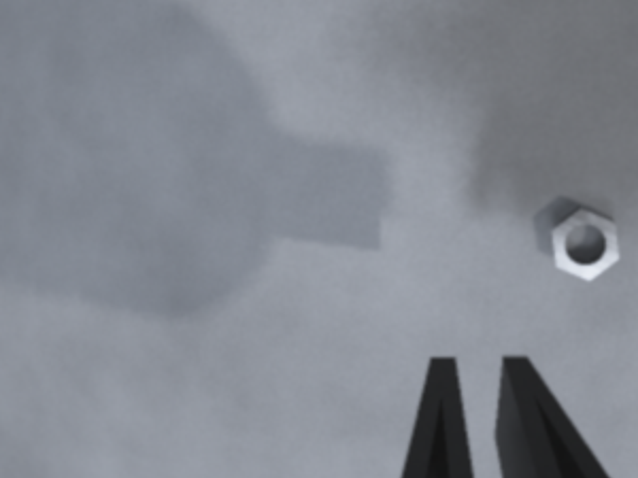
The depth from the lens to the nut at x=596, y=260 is eleven centimetres.
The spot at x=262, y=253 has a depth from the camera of fifteen centimetres.
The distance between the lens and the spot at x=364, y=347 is fourteen centimetres.
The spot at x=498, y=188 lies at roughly twelve centimetres from the camera.
